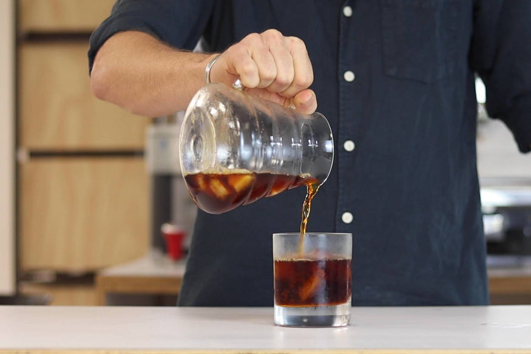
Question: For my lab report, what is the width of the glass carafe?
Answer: roughly 12 centimeters

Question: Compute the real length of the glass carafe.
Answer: roughly 16 centimeters

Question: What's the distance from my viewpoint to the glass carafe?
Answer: roughly 126 centimeters

